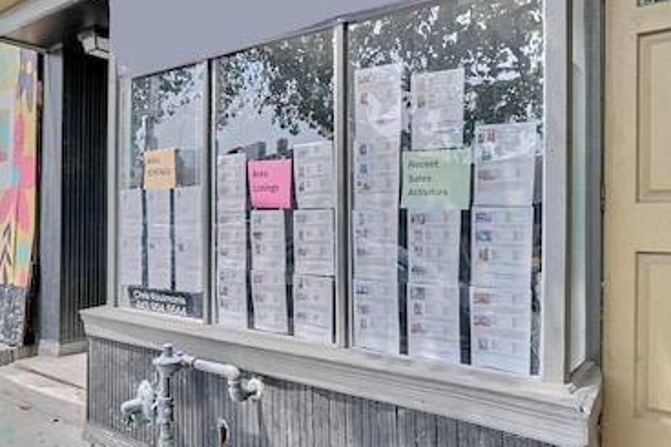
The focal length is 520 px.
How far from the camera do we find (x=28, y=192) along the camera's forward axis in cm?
505

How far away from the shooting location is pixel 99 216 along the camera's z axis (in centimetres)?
497

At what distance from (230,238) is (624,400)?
6.30ft

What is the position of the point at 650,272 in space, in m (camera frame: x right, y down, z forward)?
(1.16, 0.18, 1.83)

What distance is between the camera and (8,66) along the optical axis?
538cm

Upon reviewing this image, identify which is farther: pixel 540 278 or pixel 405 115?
pixel 405 115

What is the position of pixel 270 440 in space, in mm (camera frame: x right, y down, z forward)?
(-286, 989, 2396)

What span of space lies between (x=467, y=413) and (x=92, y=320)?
2.48m

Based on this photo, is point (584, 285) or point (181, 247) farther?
point (181, 247)

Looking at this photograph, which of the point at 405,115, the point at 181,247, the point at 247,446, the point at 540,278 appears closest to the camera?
the point at 540,278

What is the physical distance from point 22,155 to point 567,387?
5.18 meters

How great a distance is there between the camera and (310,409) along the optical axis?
2234mm

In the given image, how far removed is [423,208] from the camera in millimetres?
2023

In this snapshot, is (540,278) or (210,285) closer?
(540,278)

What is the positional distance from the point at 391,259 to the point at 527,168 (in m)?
0.65

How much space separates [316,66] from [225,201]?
842mm

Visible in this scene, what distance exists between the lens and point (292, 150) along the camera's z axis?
247 cm

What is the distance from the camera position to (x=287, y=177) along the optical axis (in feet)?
8.11

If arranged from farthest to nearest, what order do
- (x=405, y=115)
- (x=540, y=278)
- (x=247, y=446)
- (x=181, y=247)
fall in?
(x=181, y=247)
(x=247, y=446)
(x=405, y=115)
(x=540, y=278)

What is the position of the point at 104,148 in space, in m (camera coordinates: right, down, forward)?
(-2.09, -0.68, 5.03)

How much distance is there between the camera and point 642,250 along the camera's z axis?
184cm

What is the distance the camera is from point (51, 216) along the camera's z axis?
4.82 m

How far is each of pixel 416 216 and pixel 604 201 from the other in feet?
2.35
